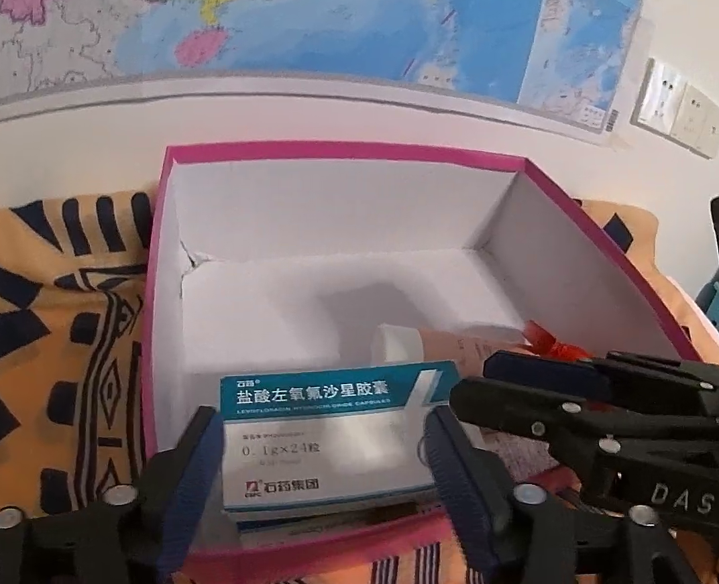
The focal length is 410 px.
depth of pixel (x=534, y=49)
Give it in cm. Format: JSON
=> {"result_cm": 29.9}
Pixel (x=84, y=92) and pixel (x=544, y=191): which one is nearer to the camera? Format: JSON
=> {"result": "pixel (x=84, y=92)"}
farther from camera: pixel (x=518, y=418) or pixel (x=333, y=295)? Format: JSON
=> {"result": "pixel (x=333, y=295)"}
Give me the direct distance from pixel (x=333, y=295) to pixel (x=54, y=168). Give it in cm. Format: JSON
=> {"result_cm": 25.2}
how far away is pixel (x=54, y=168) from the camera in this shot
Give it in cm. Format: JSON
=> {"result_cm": 25.5}
